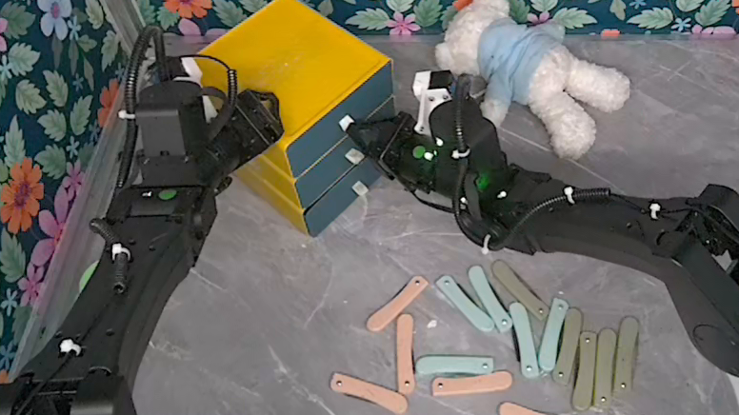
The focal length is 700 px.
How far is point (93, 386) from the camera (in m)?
0.43
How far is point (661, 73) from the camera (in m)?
1.18
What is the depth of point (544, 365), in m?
0.86
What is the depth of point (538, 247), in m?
0.70
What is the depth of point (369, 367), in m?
0.87
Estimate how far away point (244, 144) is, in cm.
77.5
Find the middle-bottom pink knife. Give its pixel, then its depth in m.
(442, 386), 0.850 m
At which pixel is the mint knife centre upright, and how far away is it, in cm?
(529, 360), 87.0 cm
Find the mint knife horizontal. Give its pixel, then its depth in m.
(427, 367), 0.863 m
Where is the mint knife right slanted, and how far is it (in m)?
(555, 326), 0.896 m
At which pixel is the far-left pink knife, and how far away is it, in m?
(349, 385), 0.850 m
